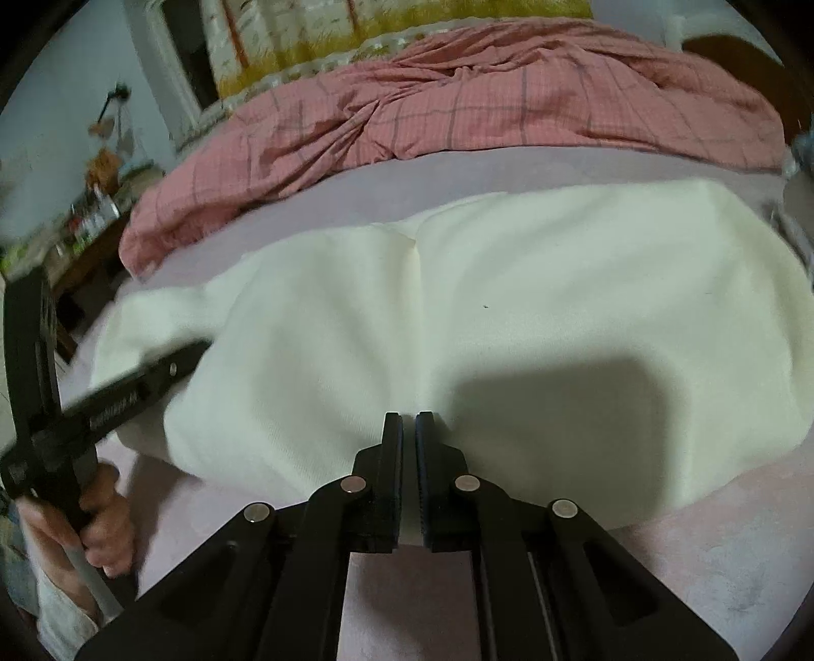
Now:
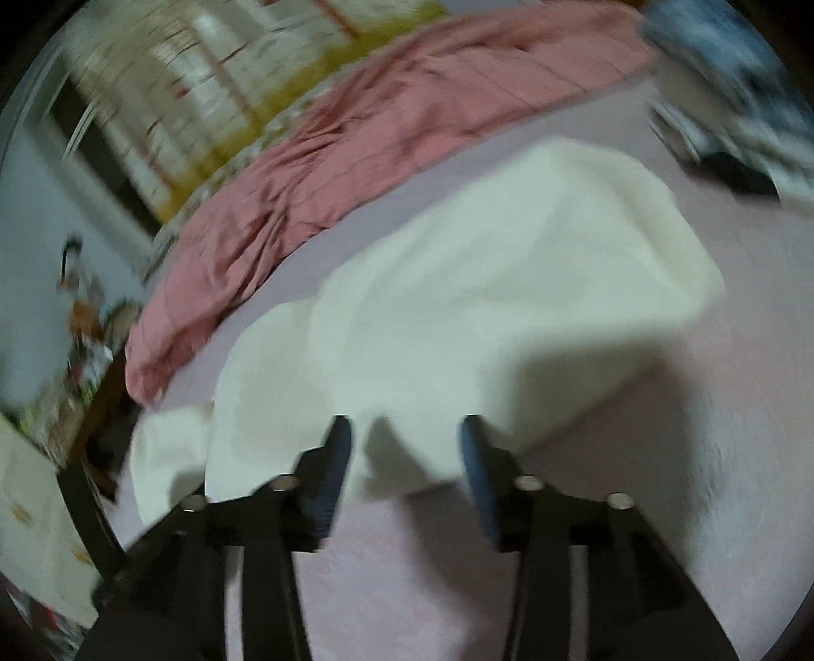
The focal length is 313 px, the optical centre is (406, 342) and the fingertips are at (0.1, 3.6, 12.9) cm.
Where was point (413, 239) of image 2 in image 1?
[557, 212]
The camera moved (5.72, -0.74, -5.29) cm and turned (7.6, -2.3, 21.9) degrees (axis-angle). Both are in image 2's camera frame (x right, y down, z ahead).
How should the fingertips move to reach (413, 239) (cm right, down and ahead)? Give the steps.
Same point in image 1: (557, 212)
Lens distortion: too large to triangulate
Estimated depth ≈ 20.3 cm
Right of the camera ≈ 0.5 cm
Down from the camera ≈ -7.0 cm
Offset = (right, down, depth) - fingertips = (0.5, -7.0, 20.3) - (0.1, 3.6, 12.9) = (0.4, -10.6, 7.4) cm
Between the fingers? no
